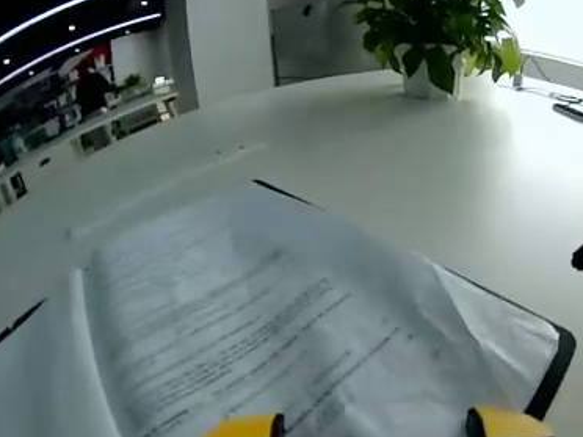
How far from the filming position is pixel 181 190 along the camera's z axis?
38.1cm

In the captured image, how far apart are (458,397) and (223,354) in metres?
0.11

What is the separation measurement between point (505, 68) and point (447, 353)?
0.76 meters

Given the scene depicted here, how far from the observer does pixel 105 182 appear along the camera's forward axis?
0.51 metres

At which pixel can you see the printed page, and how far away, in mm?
(262, 343), 150 mm

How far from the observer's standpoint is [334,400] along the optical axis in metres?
0.12

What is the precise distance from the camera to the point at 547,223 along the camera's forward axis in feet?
0.68

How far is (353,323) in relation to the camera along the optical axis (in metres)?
0.15

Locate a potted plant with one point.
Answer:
[441,21]

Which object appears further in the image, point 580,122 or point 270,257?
point 580,122

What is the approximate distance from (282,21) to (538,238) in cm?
361.3

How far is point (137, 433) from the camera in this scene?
116 mm

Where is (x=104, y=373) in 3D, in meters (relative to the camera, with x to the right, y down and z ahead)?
(-0.111, 0.078, 0.149)

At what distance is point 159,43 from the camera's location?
233.32 inches

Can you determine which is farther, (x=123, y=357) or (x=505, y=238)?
(x=505, y=238)

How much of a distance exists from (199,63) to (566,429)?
2.86 meters

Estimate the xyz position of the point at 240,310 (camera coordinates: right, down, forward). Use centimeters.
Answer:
(-2.9, 4.9, 17.3)

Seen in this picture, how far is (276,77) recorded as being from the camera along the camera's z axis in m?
3.53
